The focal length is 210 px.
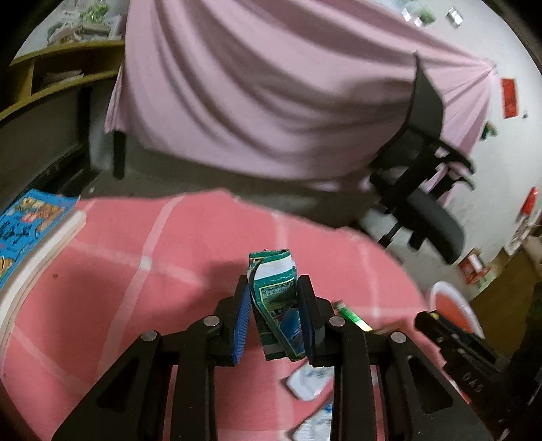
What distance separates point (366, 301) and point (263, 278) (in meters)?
0.13

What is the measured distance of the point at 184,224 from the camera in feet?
0.52

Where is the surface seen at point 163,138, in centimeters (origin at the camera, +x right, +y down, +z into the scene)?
(-42.8, -35.6, 69.0)

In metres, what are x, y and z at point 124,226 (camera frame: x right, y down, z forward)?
(-0.122, -0.002, 0.142)

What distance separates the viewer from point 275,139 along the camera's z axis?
30.82 inches

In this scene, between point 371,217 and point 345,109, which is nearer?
point 345,109

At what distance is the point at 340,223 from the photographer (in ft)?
3.85

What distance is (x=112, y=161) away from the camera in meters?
0.81

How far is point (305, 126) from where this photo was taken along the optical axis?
2.481 ft

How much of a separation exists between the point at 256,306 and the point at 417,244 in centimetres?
81.8

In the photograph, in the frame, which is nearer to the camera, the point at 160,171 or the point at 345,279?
the point at 345,279

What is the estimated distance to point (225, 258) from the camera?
0.503ft

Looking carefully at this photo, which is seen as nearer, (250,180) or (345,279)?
(345,279)

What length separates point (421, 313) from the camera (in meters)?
0.15

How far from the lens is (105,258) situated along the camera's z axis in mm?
117

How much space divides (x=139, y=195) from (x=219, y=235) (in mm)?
936

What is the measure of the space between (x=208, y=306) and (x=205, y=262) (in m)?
0.03

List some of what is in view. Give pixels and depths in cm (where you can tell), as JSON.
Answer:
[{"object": "pink checked tablecloth", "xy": [169, 257], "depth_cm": 13.6}, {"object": "thick book", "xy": [23, 230]}]
